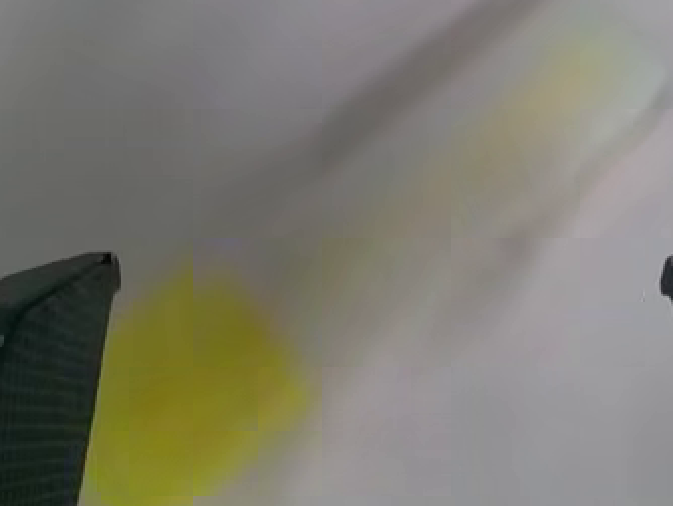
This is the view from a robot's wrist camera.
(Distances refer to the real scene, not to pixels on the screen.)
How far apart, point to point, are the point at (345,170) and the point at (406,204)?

12 mm

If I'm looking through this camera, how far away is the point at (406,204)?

135 mm

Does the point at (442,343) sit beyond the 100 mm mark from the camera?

yes

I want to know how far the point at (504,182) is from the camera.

136 mm

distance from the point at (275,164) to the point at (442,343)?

41 mm

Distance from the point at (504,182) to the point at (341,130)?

29 mm

